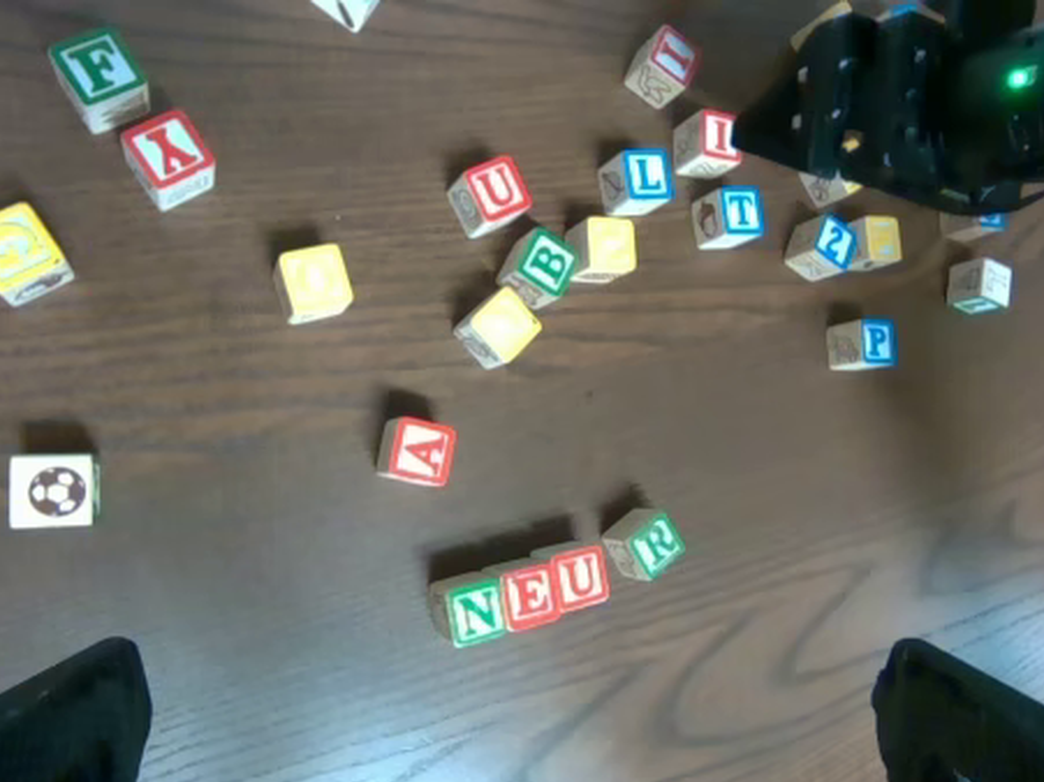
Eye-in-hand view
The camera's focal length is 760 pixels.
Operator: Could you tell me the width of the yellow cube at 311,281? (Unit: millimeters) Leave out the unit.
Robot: 34
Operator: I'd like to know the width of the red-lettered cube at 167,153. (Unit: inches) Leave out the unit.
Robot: 1.3
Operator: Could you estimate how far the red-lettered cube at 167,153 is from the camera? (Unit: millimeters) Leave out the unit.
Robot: 339
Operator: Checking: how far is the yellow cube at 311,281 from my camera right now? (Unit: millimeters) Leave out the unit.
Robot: 359
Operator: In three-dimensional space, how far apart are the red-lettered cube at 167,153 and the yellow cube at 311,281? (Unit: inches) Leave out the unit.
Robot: 3.3
